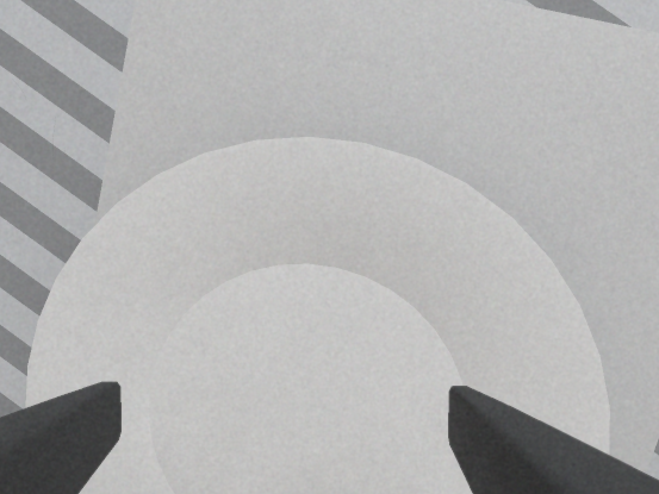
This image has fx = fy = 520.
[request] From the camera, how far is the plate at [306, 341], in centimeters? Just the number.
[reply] 23.0
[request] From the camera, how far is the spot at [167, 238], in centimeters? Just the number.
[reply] 22.1
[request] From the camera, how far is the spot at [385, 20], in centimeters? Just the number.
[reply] 21.5
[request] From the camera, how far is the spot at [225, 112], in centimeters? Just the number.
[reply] 22.4
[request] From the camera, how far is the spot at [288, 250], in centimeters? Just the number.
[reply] 22.4
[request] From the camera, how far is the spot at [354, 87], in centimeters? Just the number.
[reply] 21.9
